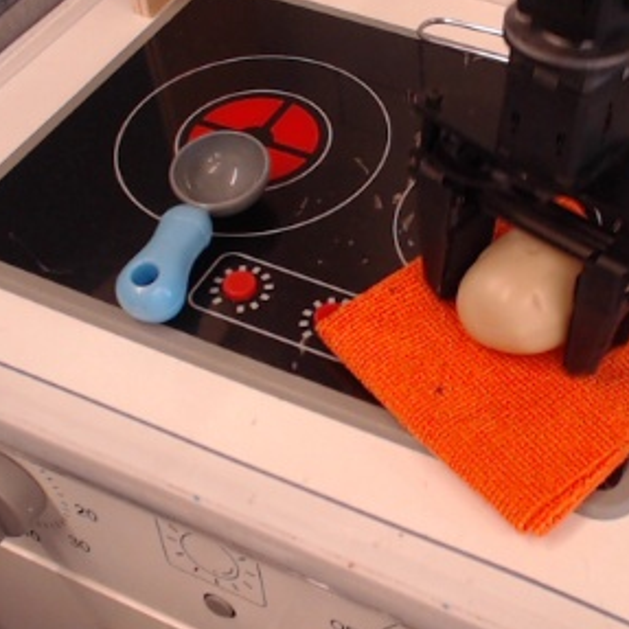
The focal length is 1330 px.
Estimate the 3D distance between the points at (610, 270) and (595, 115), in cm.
4.6
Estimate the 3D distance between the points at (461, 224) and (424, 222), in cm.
1.2
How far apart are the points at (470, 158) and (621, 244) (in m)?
0.062
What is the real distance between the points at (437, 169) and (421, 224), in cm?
2.3
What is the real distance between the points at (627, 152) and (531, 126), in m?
0.037
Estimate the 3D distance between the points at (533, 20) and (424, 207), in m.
0.084
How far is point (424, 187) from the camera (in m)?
0.423
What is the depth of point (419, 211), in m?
0.429
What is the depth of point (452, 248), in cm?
43.7
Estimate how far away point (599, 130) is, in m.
0.386
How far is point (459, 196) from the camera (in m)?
0.419
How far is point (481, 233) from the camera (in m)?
0.449
